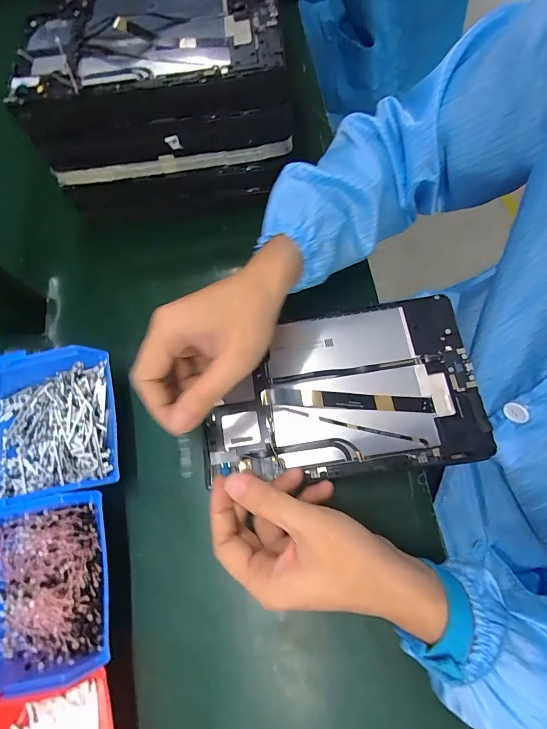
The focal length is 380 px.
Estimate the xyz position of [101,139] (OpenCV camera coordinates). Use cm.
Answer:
(-16.1, -21.0, 35.1)

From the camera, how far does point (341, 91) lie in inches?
31.55

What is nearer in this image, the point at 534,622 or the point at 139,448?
the point at 534,622

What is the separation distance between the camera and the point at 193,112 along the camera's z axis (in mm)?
331

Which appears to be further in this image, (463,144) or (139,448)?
(139,448)

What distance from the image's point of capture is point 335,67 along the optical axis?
29.55 inches

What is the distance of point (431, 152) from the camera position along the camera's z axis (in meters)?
0.32

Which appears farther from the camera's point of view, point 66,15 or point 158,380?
point 66,15

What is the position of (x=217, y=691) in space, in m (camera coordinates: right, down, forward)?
(-0.044, 0.254, 0.291)

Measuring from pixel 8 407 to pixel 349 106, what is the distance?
0.89 metres

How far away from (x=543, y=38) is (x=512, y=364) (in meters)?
0.22

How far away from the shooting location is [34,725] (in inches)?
11.06

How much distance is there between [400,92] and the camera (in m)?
0.85

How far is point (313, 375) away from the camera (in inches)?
13.29

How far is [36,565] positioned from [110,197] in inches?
14.27

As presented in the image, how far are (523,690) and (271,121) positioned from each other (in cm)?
45.8

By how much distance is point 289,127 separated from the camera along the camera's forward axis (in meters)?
0.36

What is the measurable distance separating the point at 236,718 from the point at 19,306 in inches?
15.75

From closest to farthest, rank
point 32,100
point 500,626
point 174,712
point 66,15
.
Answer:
point 500,626 → point 174,712 → point 32,100 → point 66,15

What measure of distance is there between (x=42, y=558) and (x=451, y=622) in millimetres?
305

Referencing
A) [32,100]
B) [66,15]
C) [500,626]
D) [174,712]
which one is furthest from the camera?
[66,15]

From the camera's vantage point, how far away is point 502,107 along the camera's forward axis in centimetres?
26.4

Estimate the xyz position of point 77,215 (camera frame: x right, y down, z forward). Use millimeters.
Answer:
(-223, -170, 427)
